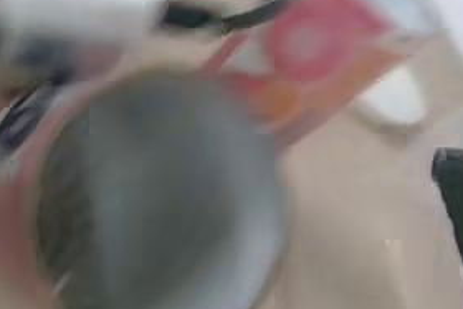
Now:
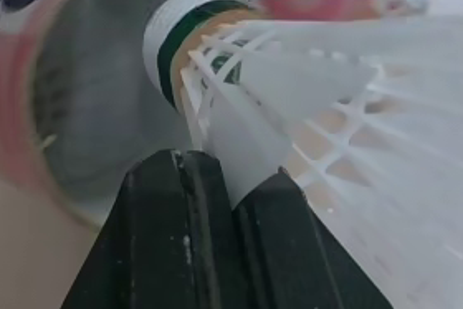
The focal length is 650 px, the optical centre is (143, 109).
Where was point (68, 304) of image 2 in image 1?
on the gripper
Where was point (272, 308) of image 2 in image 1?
on the gripper
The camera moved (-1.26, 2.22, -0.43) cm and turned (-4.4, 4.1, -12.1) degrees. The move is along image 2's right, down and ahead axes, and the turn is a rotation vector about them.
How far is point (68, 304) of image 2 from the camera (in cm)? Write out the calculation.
Same point in image 1: it moves with the camera, so can't triangulate
Depth ~ 6.5 cm
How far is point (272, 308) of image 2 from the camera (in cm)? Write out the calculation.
Same point in image 1: it moves with the camera, so can't triangulate
Depth ~ 6.1 cm
